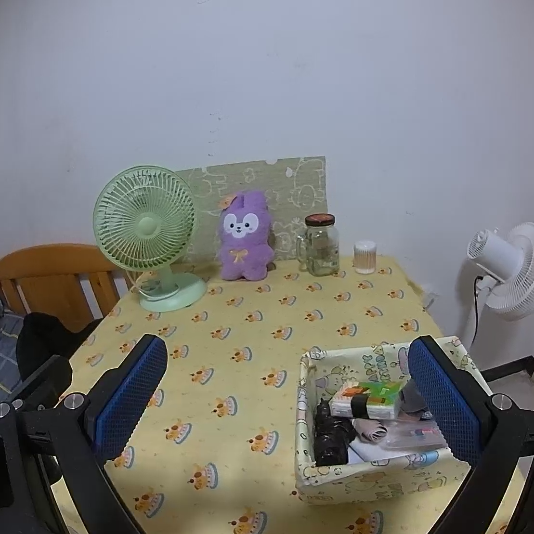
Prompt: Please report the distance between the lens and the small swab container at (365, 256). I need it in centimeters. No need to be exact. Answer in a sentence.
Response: From the viewpoint of this photo, the small swab container at (365, 256) is 70 cm away.

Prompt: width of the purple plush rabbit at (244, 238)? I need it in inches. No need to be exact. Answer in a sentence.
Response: Edge to edge, the purple plush rabbit at (244, 238) spans 5 in.

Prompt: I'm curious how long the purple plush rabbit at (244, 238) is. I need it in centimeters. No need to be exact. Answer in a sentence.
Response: The physical length of the purple plush rabbit at (244, 238) comes to roughly 22 cm.

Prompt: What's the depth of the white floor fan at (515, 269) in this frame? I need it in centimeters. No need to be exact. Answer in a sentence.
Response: The depth of the white floor fan at (515, 269) is 62 cm.

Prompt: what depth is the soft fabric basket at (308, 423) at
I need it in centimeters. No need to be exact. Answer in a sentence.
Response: Relative to the camera, the soft fabric basket at (308, 423) sits at a depth of 25 cm.

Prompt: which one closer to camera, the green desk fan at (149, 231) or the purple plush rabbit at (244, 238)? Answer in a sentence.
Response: Checking the green desk fan at (149, 231) against the purple plush rabbit at (244, 238), the one with less depth is the green desk fan.

